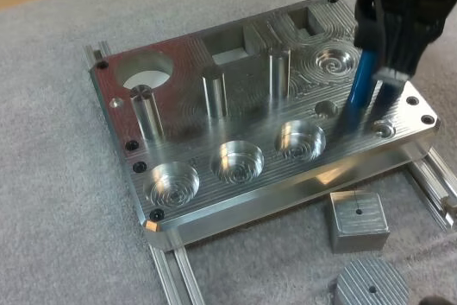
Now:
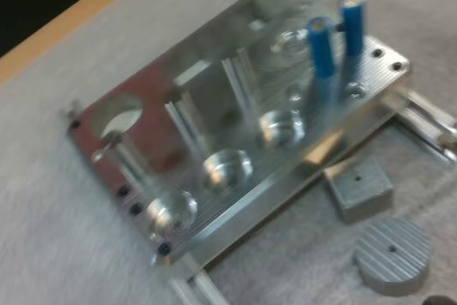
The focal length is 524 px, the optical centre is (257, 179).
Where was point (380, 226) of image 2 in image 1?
[366, 264]
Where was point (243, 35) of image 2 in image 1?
[289, 39]
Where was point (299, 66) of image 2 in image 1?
[335, 87]
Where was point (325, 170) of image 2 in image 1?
[330, 193]
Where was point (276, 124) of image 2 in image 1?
[298, 134]
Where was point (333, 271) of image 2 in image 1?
[307, 291]
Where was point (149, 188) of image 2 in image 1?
[157, 152]
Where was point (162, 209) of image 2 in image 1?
[164, 176]
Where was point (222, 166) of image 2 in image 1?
[234, 155]
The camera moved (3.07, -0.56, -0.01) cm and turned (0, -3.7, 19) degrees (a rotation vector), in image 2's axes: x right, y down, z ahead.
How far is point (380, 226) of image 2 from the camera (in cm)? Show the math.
In image 1: (366, 264)
Lens distortion: small
Corrected for the turn = (366, 264) rotated by (0, 3.7, -19) degrees = (424, 219)
Disparity in x = 424 - 380 = 44 px
Pixels from centre = 424 - 257 = 167 px
Depth = (focal length × move right - pixels from centre × move ahead) / disparity = (524 × 3.07 - 167 × (-0.01)) / 44 = (1608.68 - (-1.67)) / 44 = 1610.35 / 44 = 36.6 cm
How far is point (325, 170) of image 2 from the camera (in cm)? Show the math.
In image 1: (330, 193)
Lens distortion: small
Corrected for the turn = (330, 193) rotated by (0, 3.7, -19) degrees = (365, 163)
Disparity in x = 365 - 325 = 40 px
Pixels from centre = 365 - 257 = 108 px
Depth = (focal length × move right - pixels from centre × move ahead) / disparity = (524 × 3.07 - 108 × (-0.01)) / 40 = (1608.68 - (-1.08)) / 40 = 1609.76 / 40 = 40.2 cm
